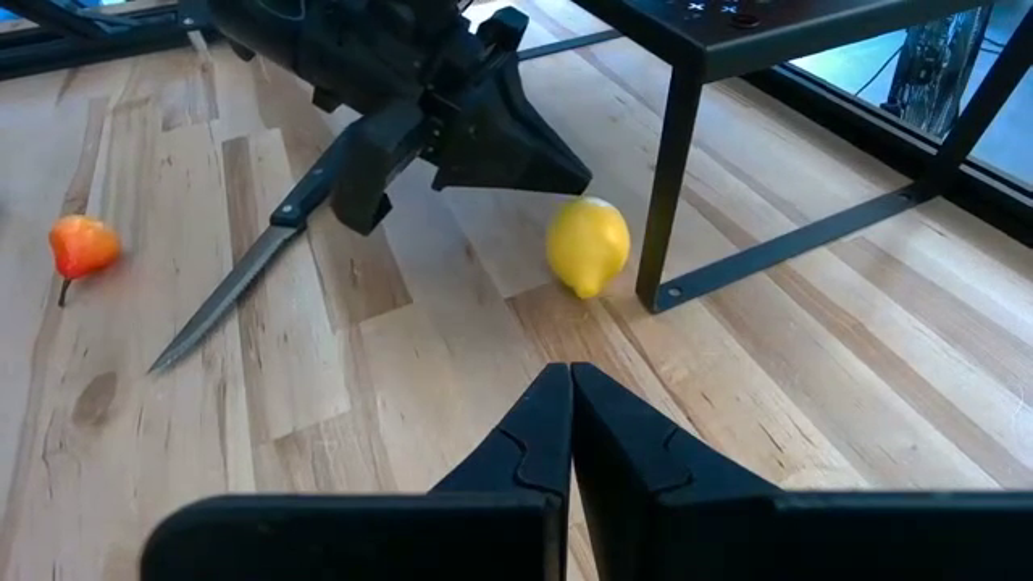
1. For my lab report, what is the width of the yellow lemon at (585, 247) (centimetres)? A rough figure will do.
Around 5 centimetres
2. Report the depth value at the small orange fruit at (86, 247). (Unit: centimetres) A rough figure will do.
Around 29 centimetres
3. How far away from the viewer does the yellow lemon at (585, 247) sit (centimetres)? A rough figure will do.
Around 26 centimetres
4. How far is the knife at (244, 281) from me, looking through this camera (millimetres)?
Around 289 millimetres
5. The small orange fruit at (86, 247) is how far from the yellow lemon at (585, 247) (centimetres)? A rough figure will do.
Around 28 centimetres
